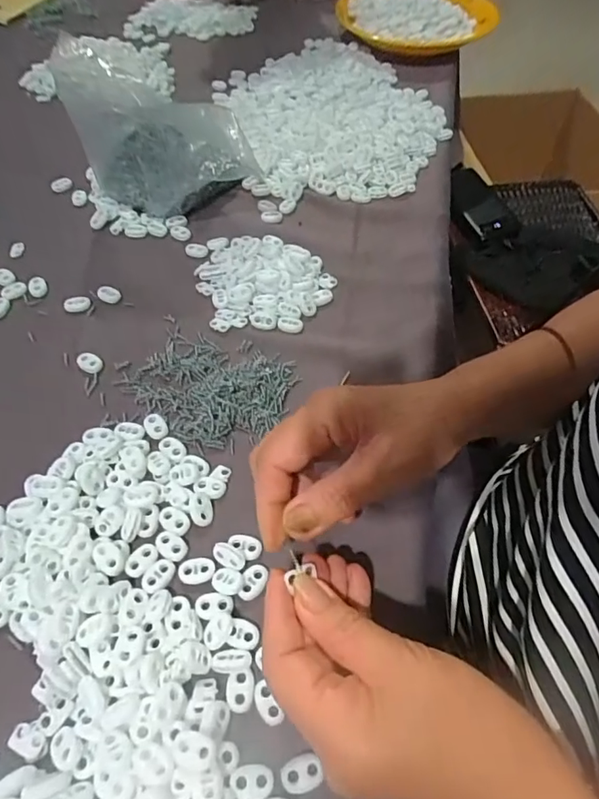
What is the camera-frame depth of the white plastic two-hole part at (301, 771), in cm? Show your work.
Edge pixels: (280, 773), (323, 773)
Real size across the line of sight ≈ 2.2 cm
Size in the image = 323 - 280 = 43 px
Focal length ≈ 500 px
Distance from the camera = focal length · real size / size in the image = 500 · 2.2 / 43 = 25.6 cm
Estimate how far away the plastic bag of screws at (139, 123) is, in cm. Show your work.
Edge pixels: (51, 74), (261, 171)
Real size across the line of sight ≈ 22.0 cm
Size in the image = √((261 - 51)² + (171 - 74)²) = 231 px
Distance from the camera = focal length · real size / size in the image = 500 · 22.0 / 231 = 47.6 cm
